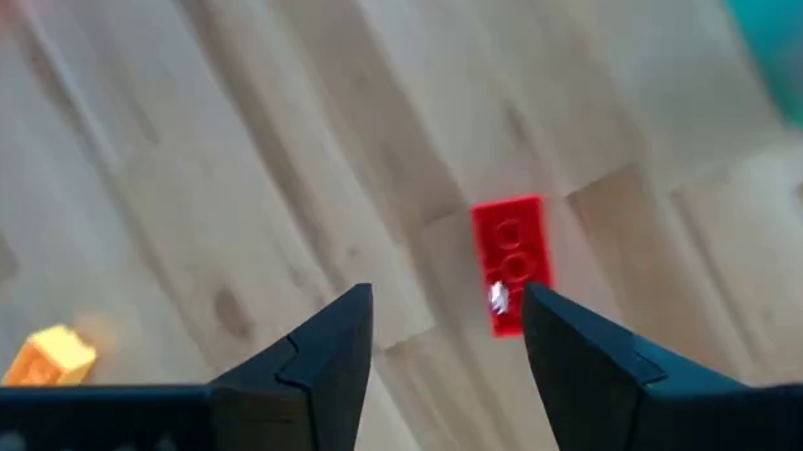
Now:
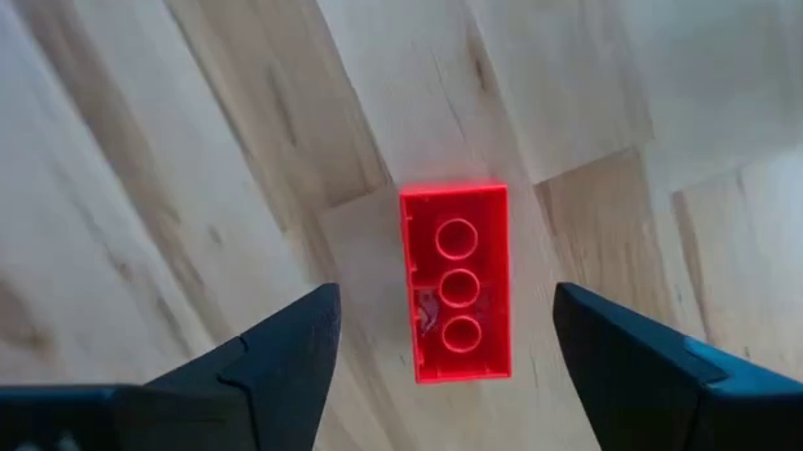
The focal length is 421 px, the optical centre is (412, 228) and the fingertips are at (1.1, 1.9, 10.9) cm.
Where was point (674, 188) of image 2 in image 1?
[671, 189]
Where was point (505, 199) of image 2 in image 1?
[539, 205]
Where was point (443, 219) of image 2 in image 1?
[499, 221]
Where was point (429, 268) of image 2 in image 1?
[493, 256]
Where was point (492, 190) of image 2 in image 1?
[529, 199]
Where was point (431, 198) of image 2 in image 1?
[488, 208]
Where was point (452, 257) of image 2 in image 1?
[507, 248]
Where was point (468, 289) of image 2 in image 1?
[522, 269]
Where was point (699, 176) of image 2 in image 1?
[689, 178]
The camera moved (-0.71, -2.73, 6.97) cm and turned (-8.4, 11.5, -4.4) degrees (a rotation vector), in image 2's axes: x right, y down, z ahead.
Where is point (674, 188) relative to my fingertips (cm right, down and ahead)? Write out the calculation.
In image 1: (671, 189)
Lens distortion: small
Without the rotation = (671, 189) rotated by (8.4, -11.5, 4.4) degrees = (574, 148)
Parallax in x = 574 − 674 = -100 px
Pixels from centre = 574 − 412 = 162 px
Depth = (focal length × move right − pixels from centre × move ahead) ÷ parallax = (421 × (-0.71) − 162 × 6.97) ÷ (-100) = (-298.91 − 1129.14) ÷ (-100) = -1428.05 ÷ (-100) = 14.3 cm
Right of the camera = (x − centre x) × depth ÷ focal length = (674 − 412) × 14.3 ÷ 421 = 8.9 cm
Down from the camera = (y − centre y) × depth ÷ focal length = (188 − 228) × 14.3 ÷ 421 = -1.4 cm
Offset = (right, down, depth) − fingertips = (8.9, -1.4, 14.3) − (1.1, 1.9, 10.9) = (7.8, -3.3, 3.4) cm
Between the fingers? no
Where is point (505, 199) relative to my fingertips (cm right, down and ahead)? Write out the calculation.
In image 1: (539, 205)
Lens distortion: small
Without the rotation = (539, 205) rotated by (8.4, -11.5, 4.4) degrees = (456, 151)
Parallax in x = 456 − 505 = -49 px
Pixels from centre = 456 − 412 = 44 px
Depth = (focal length × move right − pixels from centre × move ahead) ÷ parallax = (421 × (-0.71) − 44 × 6.97) ÷ (-49) = (-298.91 − 306.68) ÷ (-49) = -605.59 ÷ (-49) = 12.4 cm
Right of the camera = (x − centre x) × depth ÷ focal length = (505 − 412) × 12.4 ÷ 421 = 2.7 cm
Down from the camera = (y − centre y) × depth ÷ focal length = (199 − 228) × 12.4 ÷ 421 = -0.9 cm
Offset = (right, down, depth) − fingertips = (2.7, -0.9, 12.4) − (1.1, 1.9, 10.9) = (1.6, -2.8, 1.5) cm
Between the fingers? no
